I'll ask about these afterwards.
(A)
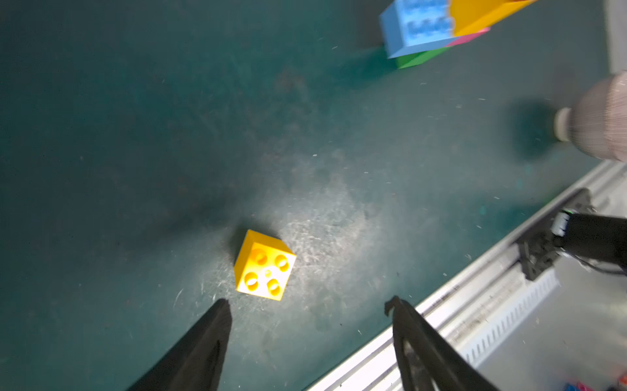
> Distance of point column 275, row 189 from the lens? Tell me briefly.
About 18.4 centimetres from the camera.
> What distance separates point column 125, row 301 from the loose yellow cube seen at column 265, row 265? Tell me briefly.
About 10.1 centimetres apart.
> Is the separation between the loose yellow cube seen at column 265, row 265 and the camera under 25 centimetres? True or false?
true
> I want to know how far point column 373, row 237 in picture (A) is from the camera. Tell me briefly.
Roughly 22.4 centimetres from the viewpoint.
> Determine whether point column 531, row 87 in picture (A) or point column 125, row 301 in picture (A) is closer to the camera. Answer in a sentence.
The nearer one is point column 125, row 301 in picture (A).
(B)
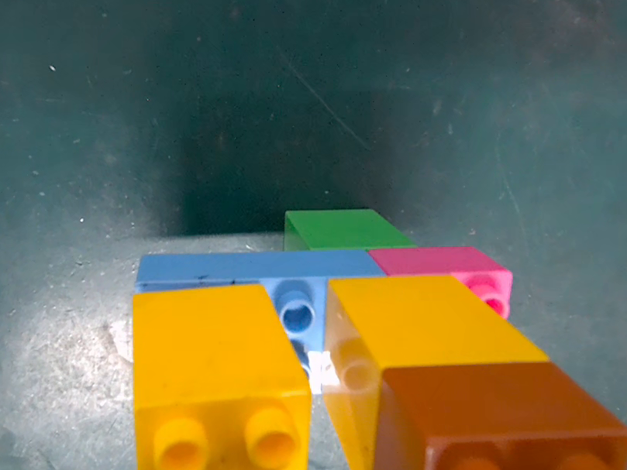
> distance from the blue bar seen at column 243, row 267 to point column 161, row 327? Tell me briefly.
Close to 3.0 centimetres.
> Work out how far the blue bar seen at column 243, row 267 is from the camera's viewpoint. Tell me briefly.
Maybe 13.1 centimetres.
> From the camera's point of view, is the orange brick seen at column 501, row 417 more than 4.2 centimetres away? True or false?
true
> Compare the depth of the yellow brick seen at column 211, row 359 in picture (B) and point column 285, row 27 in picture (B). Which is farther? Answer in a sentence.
I'd go with point column 285, row 27 in picture (B).
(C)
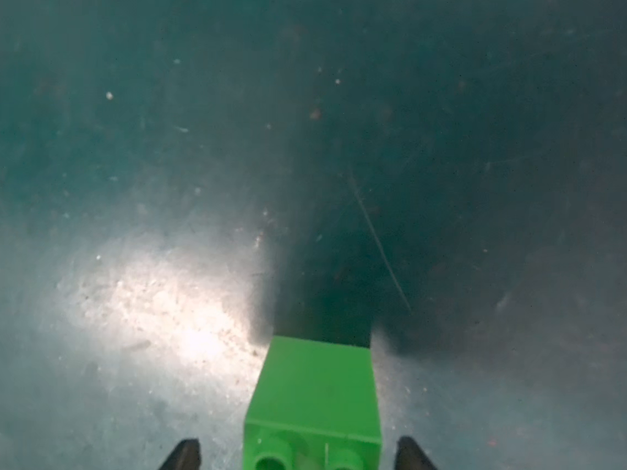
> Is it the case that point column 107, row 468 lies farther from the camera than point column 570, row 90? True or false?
true
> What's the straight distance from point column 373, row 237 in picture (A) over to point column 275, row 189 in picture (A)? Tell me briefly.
approx 11.1 centimetres
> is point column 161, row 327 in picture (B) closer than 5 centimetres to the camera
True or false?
false
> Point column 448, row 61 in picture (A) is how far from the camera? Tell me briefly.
Approximately 25.0 centimetres.
